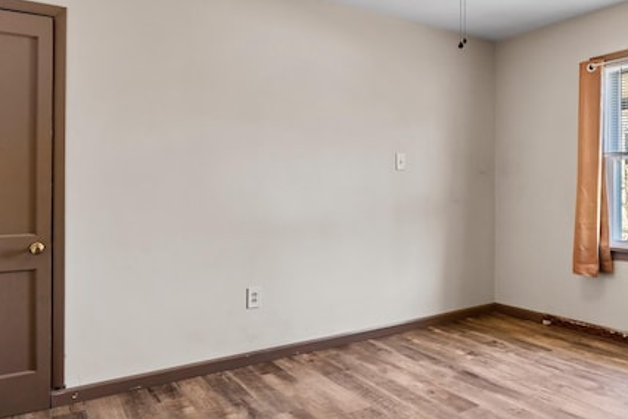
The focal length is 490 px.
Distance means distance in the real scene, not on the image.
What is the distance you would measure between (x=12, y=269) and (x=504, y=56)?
13.4ft

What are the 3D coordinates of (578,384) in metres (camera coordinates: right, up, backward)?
(1.54, -1.02, -2.79)

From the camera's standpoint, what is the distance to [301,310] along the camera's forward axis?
343cm

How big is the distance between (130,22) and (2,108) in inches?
31.8

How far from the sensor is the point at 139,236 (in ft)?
9.34

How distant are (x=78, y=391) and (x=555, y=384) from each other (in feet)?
8.68

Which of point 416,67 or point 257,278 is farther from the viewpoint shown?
point 416,67

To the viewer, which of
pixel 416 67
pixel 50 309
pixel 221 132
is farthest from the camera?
pixel 416 67

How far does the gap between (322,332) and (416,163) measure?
155 centimetres

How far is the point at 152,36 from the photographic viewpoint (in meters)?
2.85

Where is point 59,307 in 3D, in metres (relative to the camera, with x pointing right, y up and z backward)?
(-1.31, -0.51, -2.62)

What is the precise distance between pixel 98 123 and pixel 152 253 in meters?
0.78

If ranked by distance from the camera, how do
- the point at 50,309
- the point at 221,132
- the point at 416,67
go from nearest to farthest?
the point at 50,309, the point at 221,132, the point at 416,67

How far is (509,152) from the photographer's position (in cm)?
433

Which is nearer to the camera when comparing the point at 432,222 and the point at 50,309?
the point at 50,309

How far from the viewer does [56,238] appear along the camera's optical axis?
2.61m

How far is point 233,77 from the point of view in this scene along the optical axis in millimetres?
3111

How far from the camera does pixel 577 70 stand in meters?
3.77

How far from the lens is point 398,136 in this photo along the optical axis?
3849 mm

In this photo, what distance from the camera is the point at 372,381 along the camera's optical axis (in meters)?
2.92

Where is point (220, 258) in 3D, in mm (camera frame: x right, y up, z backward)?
(-581, -307, -3112)

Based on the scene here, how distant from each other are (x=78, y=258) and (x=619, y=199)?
376cm

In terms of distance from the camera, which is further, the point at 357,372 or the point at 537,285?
the point at 537,285
